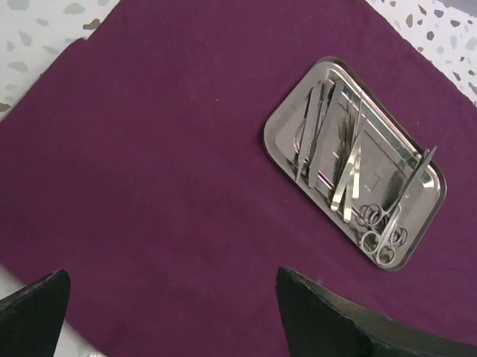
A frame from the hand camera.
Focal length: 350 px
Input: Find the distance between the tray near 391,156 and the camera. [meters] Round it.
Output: 0.45 meters
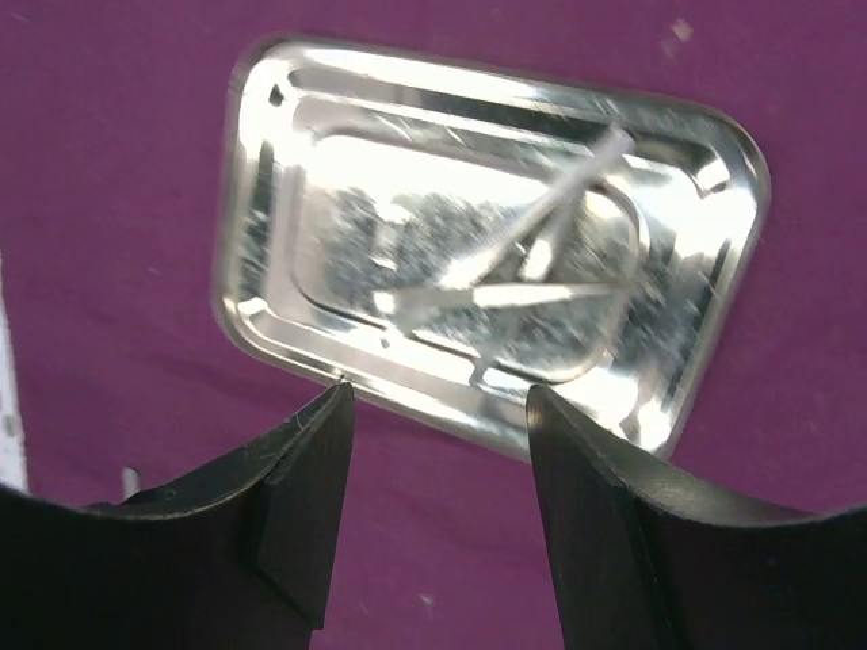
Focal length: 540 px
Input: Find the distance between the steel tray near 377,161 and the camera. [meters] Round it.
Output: 0.25 meters
